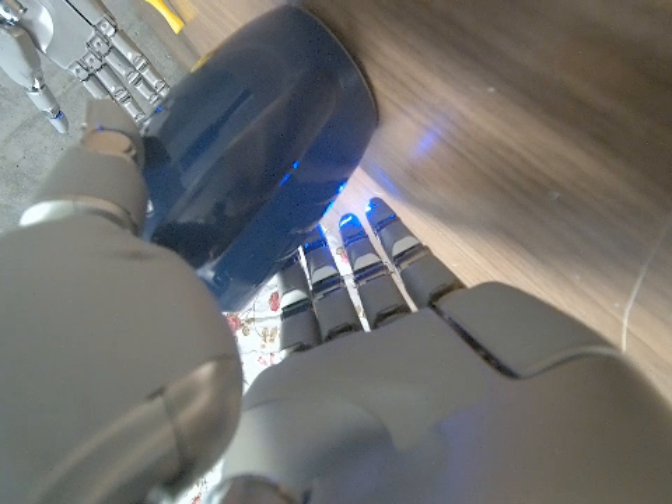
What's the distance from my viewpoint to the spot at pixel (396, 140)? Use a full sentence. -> Measured from the camera, the spot at pixel (396, 140) is 6 in away.
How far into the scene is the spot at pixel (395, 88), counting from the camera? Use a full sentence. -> The camera is separated from the spot at pixel (395, 88) by 5 in.
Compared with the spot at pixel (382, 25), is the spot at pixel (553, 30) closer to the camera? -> yes
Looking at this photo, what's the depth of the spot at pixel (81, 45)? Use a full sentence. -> From the viewpoint of this photo, the spot at pixel (81, 45) is 15 in away.
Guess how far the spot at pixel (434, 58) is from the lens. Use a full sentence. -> The scene depth at the spot at pixel (434, 58) is 4 in.
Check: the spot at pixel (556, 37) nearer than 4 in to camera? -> yes
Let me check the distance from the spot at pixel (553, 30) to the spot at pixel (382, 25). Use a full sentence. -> Measured point to point, the spot at pixel (553, 30) and the spot at pixel (382, 25) are 2 in apart.
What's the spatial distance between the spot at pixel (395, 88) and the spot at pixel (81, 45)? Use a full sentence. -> In the real scene, the spot at pixel (395, 88) and the spot at pixel (81, 45) are separated by 18 in, point to point.
